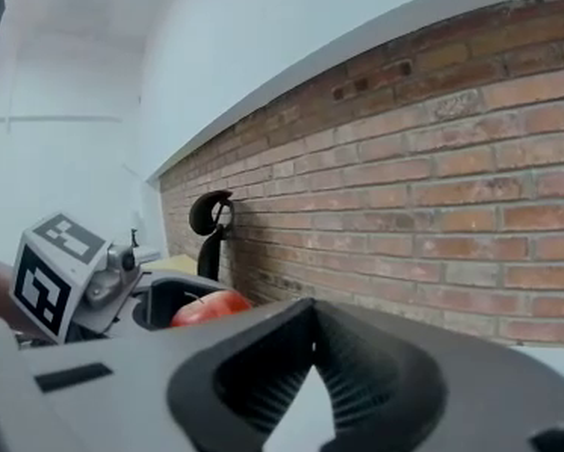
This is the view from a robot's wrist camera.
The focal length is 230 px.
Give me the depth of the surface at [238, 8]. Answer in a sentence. The surface at [238, 8] sits about 577 mm away.
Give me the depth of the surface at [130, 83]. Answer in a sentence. The surface at [130, 83] sits about 1984 mm away.
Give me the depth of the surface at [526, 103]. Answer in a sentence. The surface at [526, 103] sits about 216 mm away.
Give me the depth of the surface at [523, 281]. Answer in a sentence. The surface at [523, 281] sits about 281 mm away.
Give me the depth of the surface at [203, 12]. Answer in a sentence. The surface at [203, 12] sits about 785 mm away.
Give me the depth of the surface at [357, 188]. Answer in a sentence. The surface at [357, 188] sits about 534 mm away.
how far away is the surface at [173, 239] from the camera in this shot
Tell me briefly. Roughly 2048 mm from the viewpoint.
